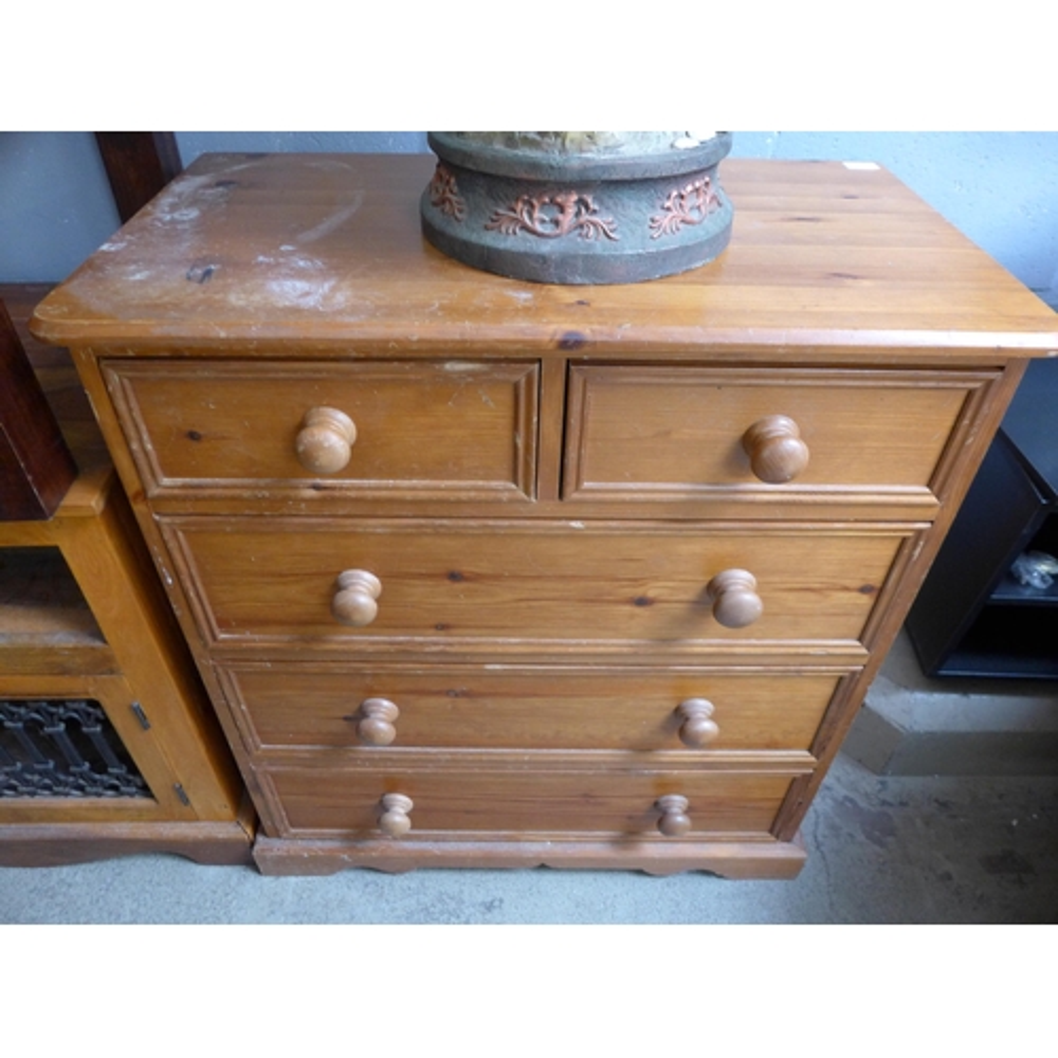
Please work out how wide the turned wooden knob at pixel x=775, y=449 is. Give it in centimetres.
4.9 cm
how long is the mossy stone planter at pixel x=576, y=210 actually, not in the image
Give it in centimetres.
27.6 cm
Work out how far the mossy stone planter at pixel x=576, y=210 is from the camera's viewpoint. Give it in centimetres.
88.4 cm
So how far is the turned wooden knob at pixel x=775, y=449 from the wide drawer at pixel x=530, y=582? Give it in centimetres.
29.2 cm
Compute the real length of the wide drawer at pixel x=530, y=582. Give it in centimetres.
71.2 cm
